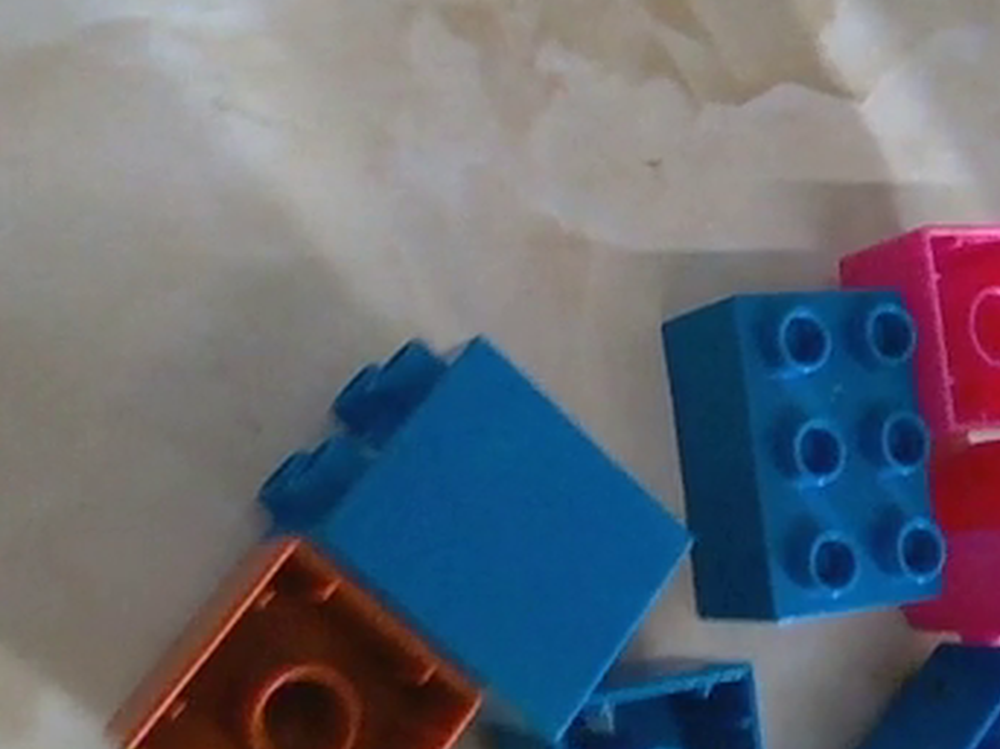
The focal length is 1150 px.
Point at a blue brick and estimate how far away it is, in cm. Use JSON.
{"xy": [800, 435], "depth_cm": 16.1}
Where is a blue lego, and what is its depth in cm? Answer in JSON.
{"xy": [459, 499], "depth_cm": 13.4}
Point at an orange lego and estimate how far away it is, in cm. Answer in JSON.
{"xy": [295, 718], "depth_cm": 14.0}
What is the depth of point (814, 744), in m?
0.186
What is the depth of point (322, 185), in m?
0.165
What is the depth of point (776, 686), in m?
0.185
